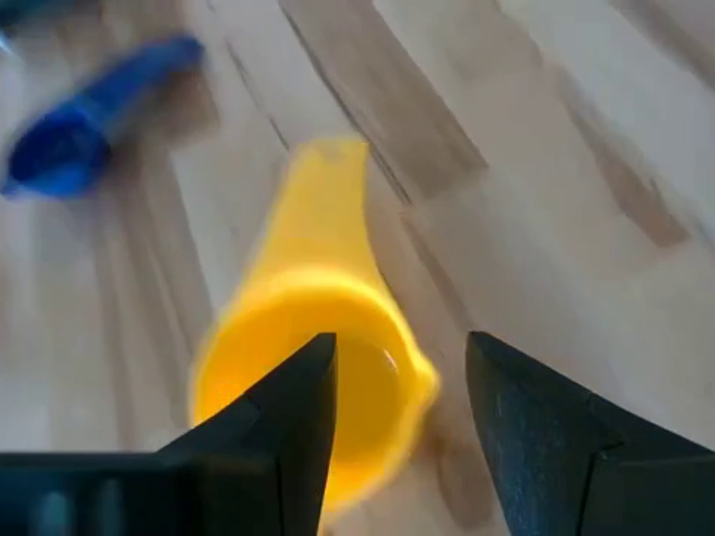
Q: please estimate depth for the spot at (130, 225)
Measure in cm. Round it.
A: 24 centimetres
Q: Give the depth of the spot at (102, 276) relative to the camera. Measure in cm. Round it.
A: 24 centimetres
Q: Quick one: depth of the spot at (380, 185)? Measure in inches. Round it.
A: 8 inches
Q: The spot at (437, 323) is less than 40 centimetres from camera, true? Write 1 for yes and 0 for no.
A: 1
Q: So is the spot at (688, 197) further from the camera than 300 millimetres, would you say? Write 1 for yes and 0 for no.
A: 0
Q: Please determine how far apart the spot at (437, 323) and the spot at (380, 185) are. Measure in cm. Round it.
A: 7 centimetres
